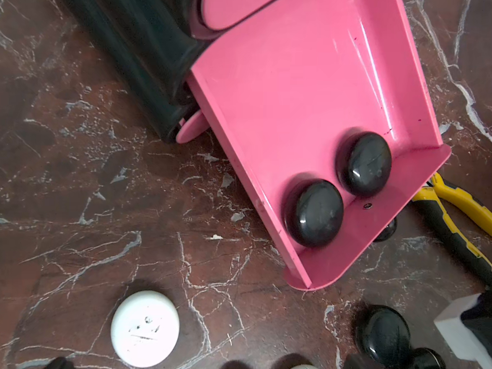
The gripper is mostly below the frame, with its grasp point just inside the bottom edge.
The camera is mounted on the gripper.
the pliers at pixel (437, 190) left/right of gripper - right
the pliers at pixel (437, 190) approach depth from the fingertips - 20.1 centimetres
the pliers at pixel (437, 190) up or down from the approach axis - down
